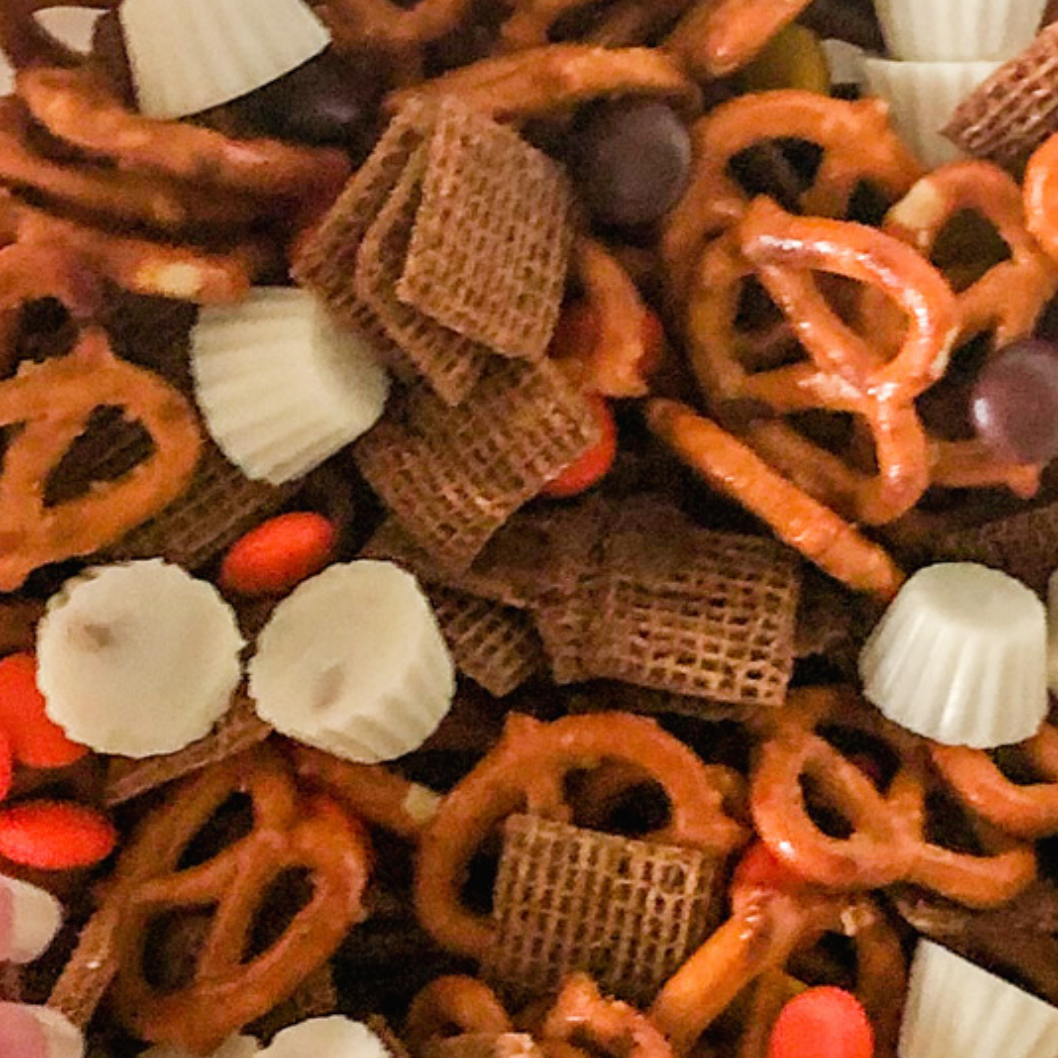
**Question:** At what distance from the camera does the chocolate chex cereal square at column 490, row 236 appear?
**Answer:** about 37.7 centimeters

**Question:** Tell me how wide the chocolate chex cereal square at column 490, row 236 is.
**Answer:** about 2.1 centimeters

